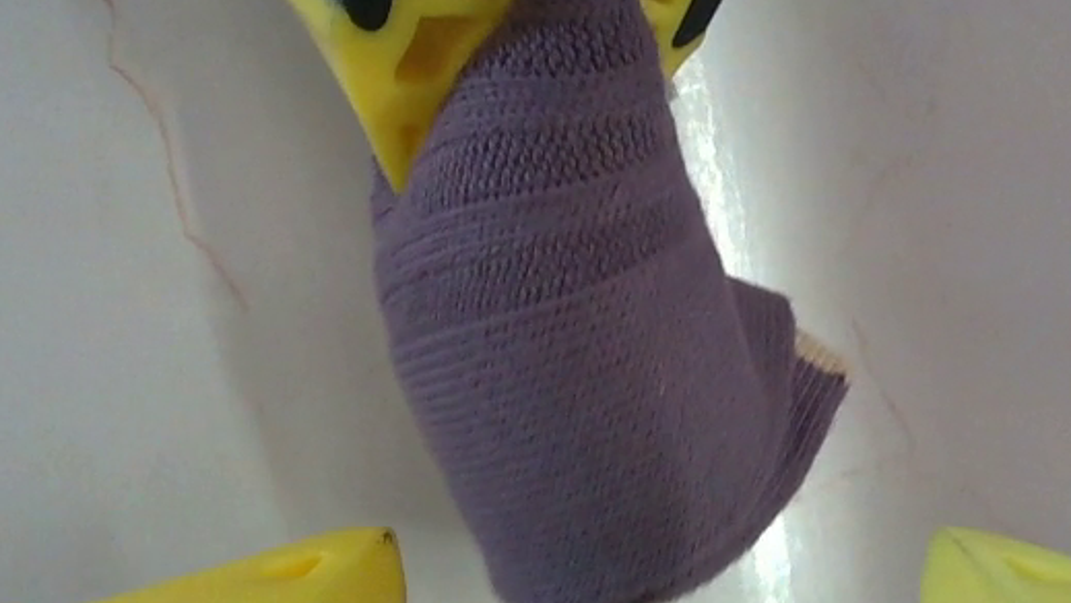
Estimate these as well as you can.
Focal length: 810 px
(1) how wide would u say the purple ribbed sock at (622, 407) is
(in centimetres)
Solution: approximately 4.8 centimetres
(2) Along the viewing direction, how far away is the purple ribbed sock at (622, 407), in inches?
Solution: approximately 4.3 inches
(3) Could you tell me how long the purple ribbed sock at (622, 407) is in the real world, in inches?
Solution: approximately 3.0 inches
